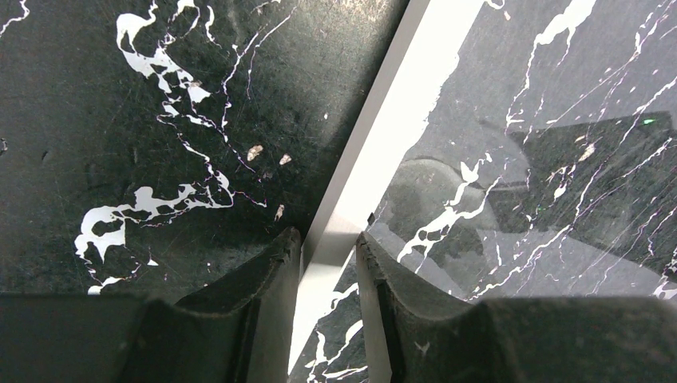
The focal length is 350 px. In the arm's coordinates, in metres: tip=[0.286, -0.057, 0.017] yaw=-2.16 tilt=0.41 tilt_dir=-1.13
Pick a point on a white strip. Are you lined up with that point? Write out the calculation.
White strip: pixel (421, 57)
Spot straight below the gripper: (326, 235)
Gap right in the picture ≈ 0.034 m
Gap up in the picture ≈ 0.072 m
Picture right, in the arm's axes = (cos(yaw), sin(yaw)) = (cos(-2.16), sin(-2.16)) = (-0.556, -0.831)
Picture up, in the arm's axes = (-sin(yaw), cos(yaw)) = (0.831, -0.556)
Move = gap right × picture right + gap up × picture up = 0.034 × (-0.556, -0.831) + 0.072 × (0.831, -0.556) = (0.041, -0.068) m
New position = tip + move = (0.286, -0.057) + (0.041, -0.068) = (0.327, -0.125) m
Length of the move = √(0.041² + (-0.068)²) = 0.079 m
Lined up (within 0.02 m)? 0.079 ≥ 0.02, so no
